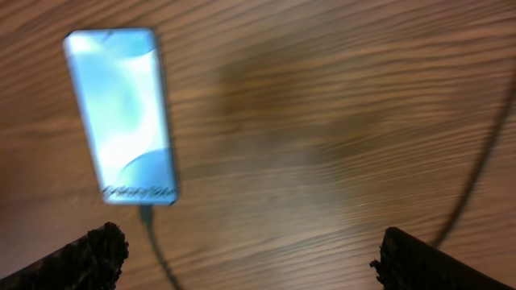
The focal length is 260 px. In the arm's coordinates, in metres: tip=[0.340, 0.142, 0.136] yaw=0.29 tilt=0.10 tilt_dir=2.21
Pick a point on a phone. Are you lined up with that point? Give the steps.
Phone: at (111, 55)
Spot straight below the gripper: (262, 130)
Offset right in the picture ≈ -0.121 m
Offset up in the picture ≈ 0.063 m
Picture right, in the arm's axes = (cos(yaw), sin(yaw)) = (cos(0.29), sin(0.29)) = (0.958, 0.286)
Picture up, in the arm's axes = (-sin(yaw), cos(yaw)) = (-0.286, 0.958)
Move = offset right × picture right + offset up × picture up = -0.121 × (0.958, 0.286) + 0.063 × (-0.286, 0.958) = (-0.134, 0.026) m
Target = tip + move = (0.340, 0.142) + (-0.134, 0.026) = (0.206, 0.168) m
Length of the move = √((-0.134)² + 0.026²) = 0.136 m
Lined up (within 0.02 m)? 0.136 ≥ 0.02, so no
